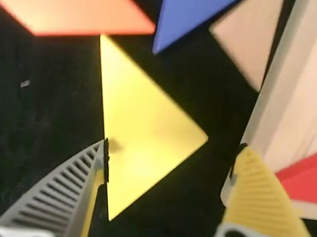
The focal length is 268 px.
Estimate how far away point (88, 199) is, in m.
0.099
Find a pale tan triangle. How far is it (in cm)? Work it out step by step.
Position in the image: (251, 35)
Endpoints: (222, 16), (275, 30)
Span in the image = sqrt((275 - 222)^2 + (30 - 16)^2) = 55 px
True span: about 2.2 cm
Distance = focal length * true span / span in the image = 268 * 2.2 / 55 = 10.7 cm
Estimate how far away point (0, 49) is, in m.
0.115
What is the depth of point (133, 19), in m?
0.109
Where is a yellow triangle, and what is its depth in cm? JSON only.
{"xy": [139, 140], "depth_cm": 12.4}
